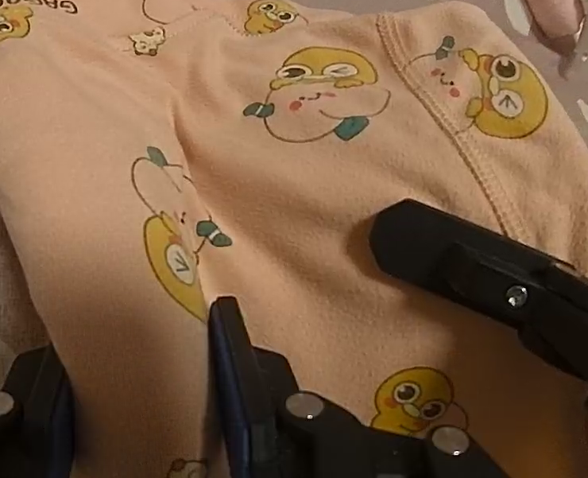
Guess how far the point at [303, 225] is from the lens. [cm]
About 13.3 centimetres.
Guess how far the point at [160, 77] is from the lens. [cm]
About 14.3 centimetres.
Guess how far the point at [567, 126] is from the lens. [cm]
About 12.5 centimetres.
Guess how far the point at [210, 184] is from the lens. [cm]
About 13.5 centimetres.
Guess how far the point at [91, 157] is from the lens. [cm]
About 10.4 centimetres.
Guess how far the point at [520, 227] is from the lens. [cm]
About 12.2 centimetres.
